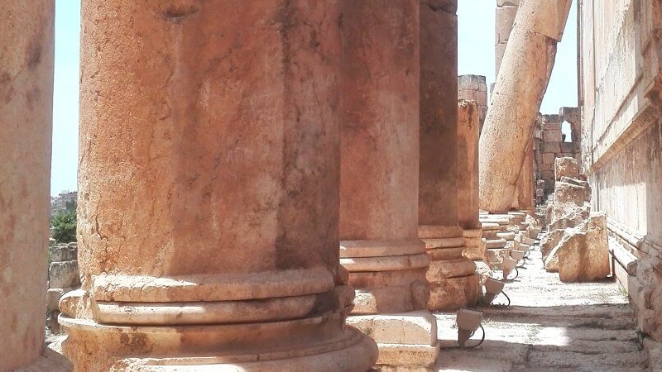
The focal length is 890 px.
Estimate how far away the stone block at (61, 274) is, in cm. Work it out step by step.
Edges: (48, 275), (78, 275)
True size ~ 29.4 cm
Apparent size = 78 - 48 = 30 px
Distance = focal length * true size / apparent size = 890 * 29.4 / 30 = 872.2 cm
